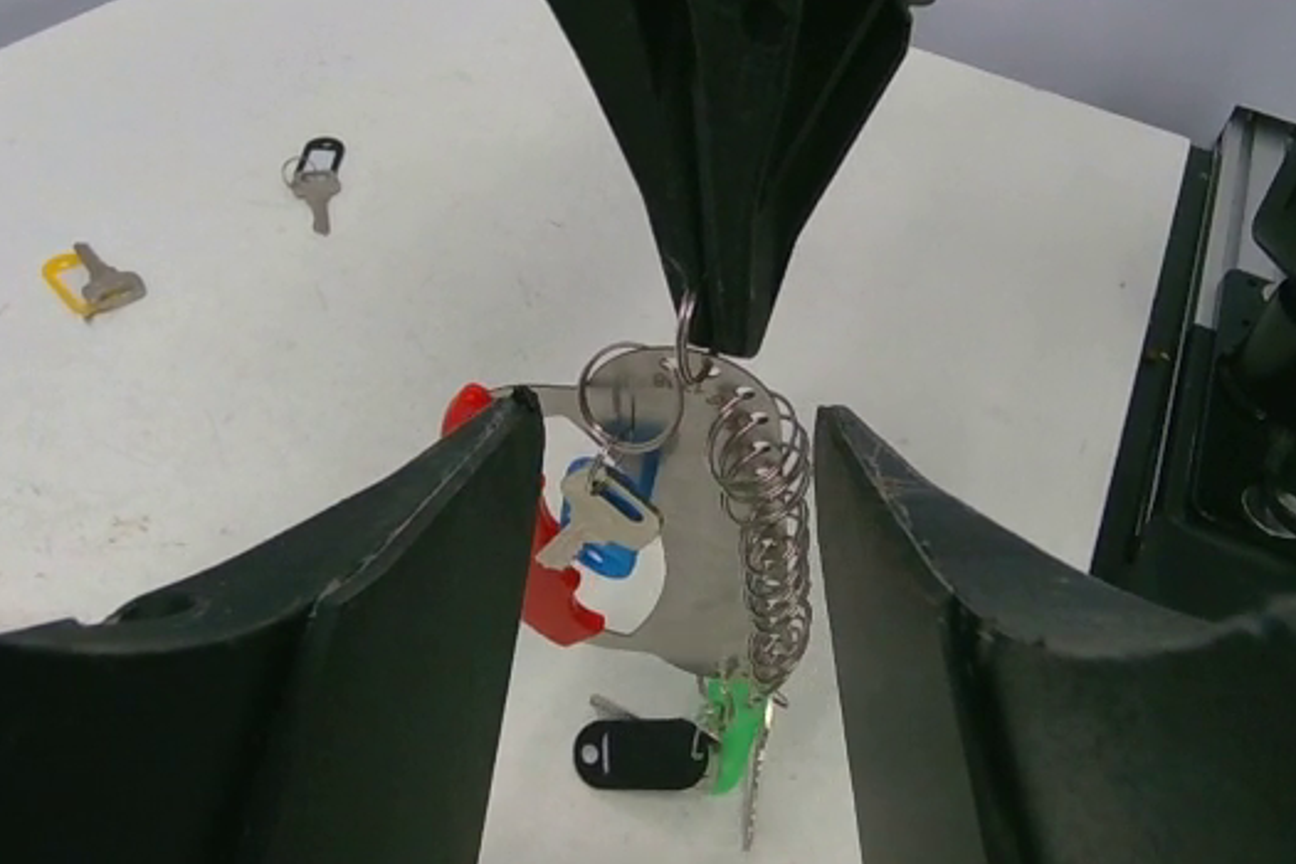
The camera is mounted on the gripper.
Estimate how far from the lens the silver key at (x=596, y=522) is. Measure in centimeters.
23.2
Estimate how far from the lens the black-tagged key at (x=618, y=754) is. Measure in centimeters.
33.2
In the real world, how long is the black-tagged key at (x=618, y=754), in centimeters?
4.7
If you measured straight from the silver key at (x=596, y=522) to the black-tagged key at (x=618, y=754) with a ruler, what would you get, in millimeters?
142
